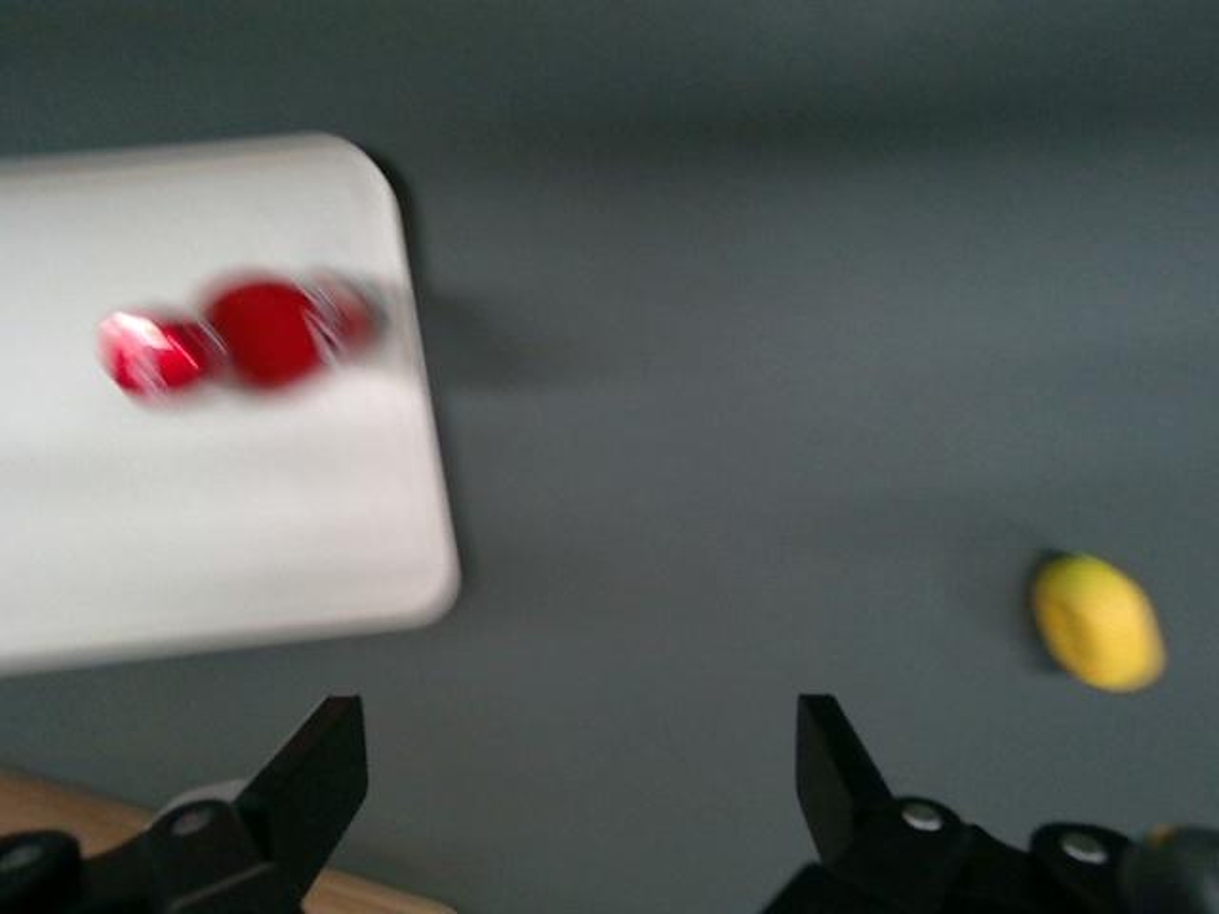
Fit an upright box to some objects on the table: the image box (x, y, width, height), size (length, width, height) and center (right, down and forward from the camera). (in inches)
- yellow lemon: [1030, 554, 136, 137], [3.0, 2.0, 1.8], [11.4, 3.8, 17.1] in

